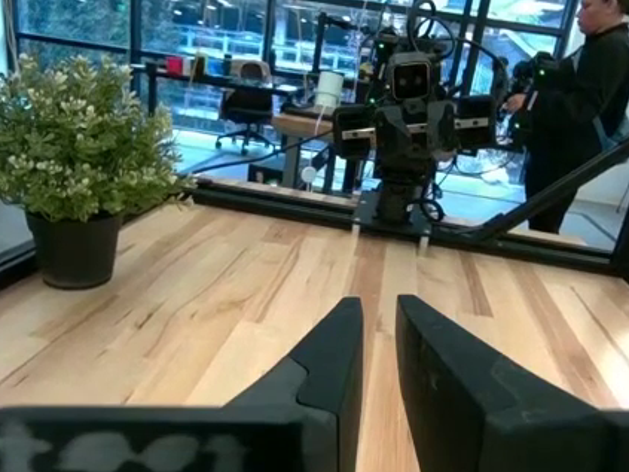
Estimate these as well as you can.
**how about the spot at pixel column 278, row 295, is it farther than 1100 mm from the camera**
no

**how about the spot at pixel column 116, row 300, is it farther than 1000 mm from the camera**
no

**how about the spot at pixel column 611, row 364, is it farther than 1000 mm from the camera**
no

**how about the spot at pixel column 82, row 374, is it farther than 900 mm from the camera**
no

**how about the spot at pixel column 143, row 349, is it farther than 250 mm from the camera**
yes

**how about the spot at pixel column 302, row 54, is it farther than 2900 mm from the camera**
yes

